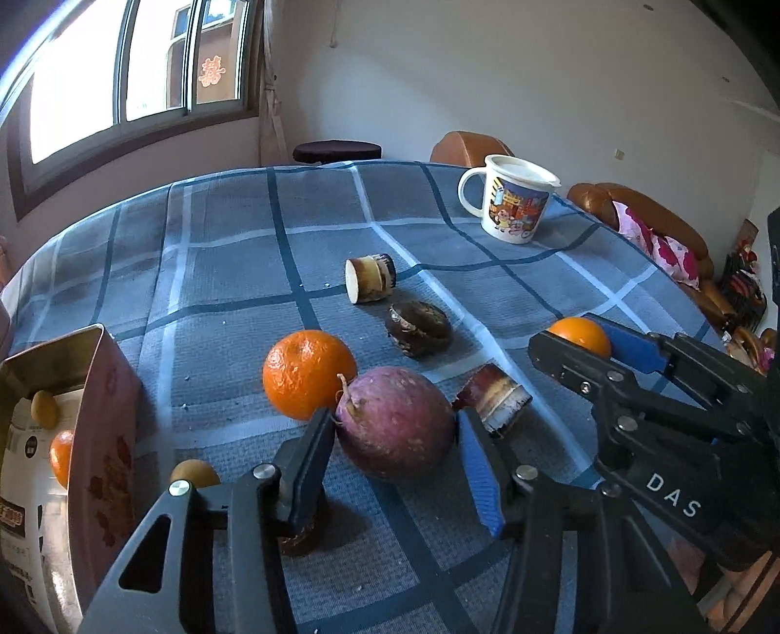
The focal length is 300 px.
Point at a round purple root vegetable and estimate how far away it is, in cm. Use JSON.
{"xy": [396, 421], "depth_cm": 10.4}
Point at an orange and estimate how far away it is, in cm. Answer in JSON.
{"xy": [302, 368], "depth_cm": 13.2}
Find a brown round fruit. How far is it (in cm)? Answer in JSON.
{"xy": [196, 472], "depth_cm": 9.8}
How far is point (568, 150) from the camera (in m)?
1.832
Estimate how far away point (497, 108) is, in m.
1.721
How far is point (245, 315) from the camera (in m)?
0.196
